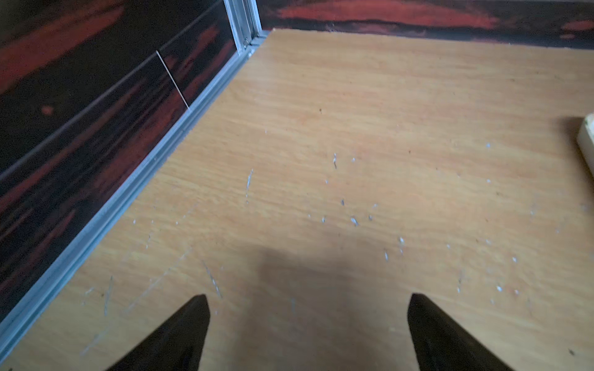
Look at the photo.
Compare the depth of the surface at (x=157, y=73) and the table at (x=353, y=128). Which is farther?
The surface at (x=157, y=73) is more distant.
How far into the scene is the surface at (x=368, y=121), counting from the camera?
Depth: 22.8 centimetres.
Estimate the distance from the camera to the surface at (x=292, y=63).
Around 30.5 centimetres.
